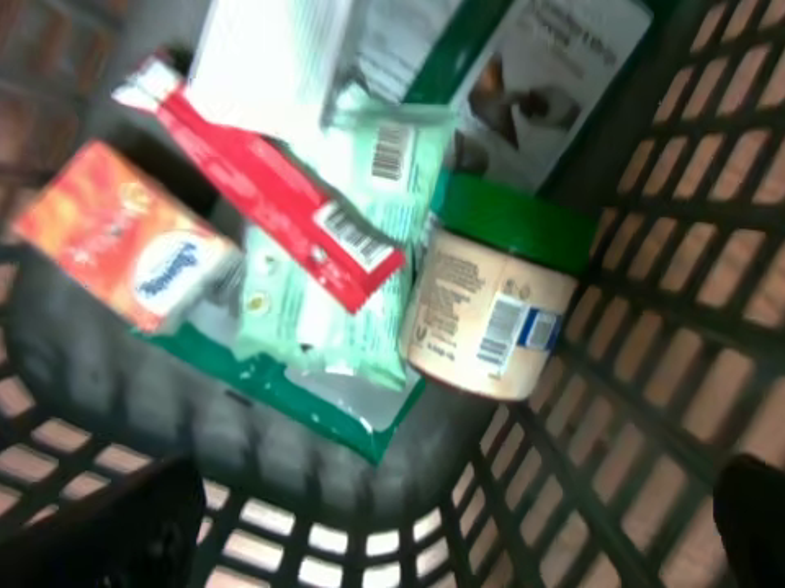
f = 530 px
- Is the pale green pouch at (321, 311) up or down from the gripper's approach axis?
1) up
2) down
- 2
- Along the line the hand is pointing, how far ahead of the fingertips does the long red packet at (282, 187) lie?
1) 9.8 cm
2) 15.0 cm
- 2
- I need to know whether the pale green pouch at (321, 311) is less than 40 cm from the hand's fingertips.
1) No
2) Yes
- 2
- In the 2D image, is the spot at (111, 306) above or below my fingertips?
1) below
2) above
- 2
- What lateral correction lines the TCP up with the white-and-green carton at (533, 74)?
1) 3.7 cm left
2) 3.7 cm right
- 2
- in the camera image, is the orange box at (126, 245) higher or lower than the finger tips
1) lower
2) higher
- 2
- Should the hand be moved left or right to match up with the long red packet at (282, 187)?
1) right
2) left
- 2
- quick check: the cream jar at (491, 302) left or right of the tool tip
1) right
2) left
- 1
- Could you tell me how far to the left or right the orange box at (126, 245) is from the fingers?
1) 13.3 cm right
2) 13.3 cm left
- 2
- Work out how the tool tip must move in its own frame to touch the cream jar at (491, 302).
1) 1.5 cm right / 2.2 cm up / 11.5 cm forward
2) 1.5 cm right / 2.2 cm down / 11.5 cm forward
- 2
